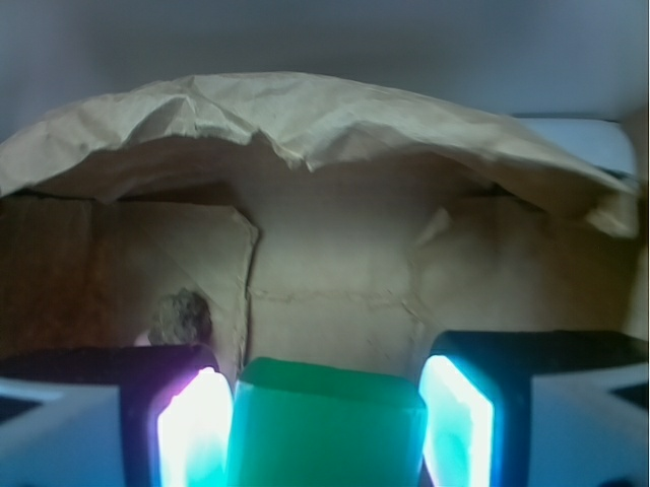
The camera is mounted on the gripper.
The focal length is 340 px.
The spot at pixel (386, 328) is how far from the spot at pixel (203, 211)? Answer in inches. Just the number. 5.1
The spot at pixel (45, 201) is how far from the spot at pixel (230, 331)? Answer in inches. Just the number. 4.6
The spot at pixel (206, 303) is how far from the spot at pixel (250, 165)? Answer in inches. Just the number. 3.4
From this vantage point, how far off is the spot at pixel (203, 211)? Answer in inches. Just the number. 7.9
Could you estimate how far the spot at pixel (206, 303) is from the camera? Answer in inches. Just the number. 8.0
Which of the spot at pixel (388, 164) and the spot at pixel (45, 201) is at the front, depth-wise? spot at pixel (45, 201)
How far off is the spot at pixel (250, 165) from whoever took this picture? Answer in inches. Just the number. 7.6
